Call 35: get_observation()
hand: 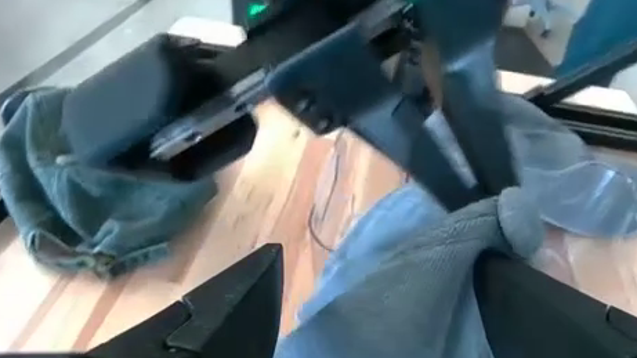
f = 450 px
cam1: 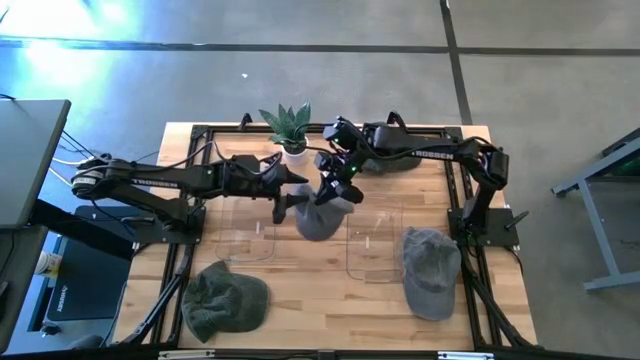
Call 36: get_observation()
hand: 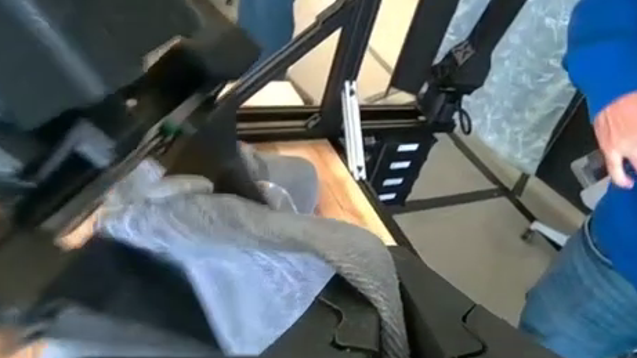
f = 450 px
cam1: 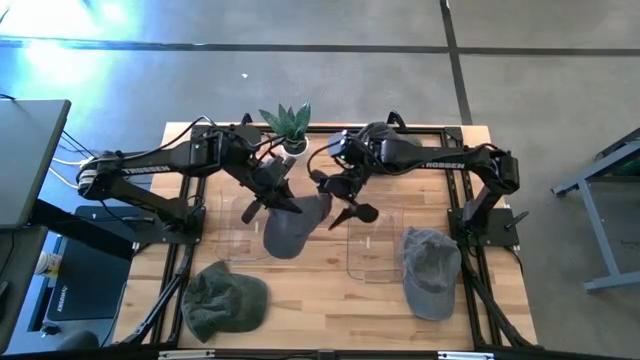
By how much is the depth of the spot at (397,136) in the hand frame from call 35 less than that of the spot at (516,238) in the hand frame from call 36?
1.972 m
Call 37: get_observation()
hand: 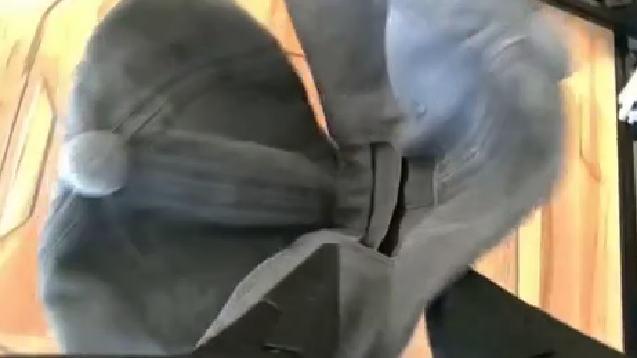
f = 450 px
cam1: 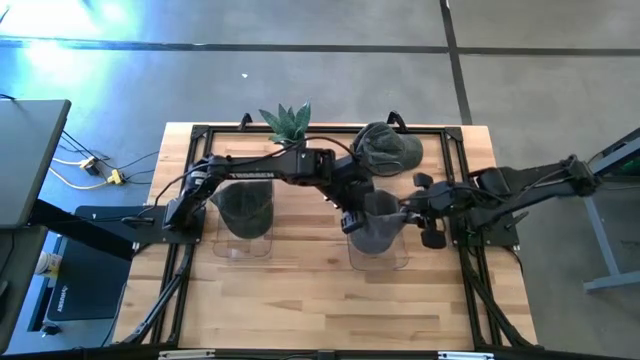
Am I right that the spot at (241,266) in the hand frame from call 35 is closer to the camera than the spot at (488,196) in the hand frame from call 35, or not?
yes
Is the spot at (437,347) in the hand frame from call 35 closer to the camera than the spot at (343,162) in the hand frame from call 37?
yes
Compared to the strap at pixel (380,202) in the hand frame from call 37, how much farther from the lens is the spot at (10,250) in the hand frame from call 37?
about 0.128 m
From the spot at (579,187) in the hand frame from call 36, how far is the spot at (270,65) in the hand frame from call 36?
about 2.167 m
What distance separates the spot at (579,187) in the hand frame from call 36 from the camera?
about 2.243 m
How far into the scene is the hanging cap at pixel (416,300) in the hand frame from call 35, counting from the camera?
about 0.108 m
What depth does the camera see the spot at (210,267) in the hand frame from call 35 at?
about 0.402 m
